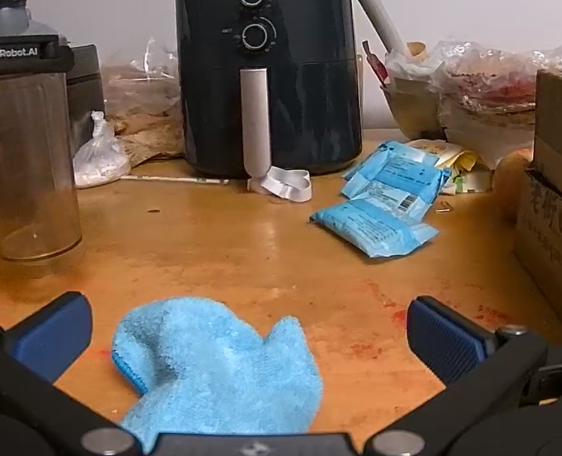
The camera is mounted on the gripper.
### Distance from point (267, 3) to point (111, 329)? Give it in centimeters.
They're about 45.5 cm apart.

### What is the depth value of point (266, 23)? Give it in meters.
The camera is 0.606 m from point (266, 23).

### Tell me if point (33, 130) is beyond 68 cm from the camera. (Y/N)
N

